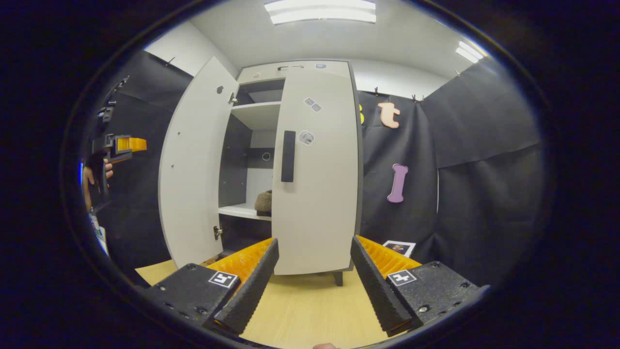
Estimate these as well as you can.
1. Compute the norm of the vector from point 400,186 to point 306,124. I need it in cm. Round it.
91
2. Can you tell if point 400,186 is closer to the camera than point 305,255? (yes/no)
No.
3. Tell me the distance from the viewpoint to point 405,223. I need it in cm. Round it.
96
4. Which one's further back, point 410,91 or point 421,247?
point 410,91
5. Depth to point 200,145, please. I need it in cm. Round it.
39
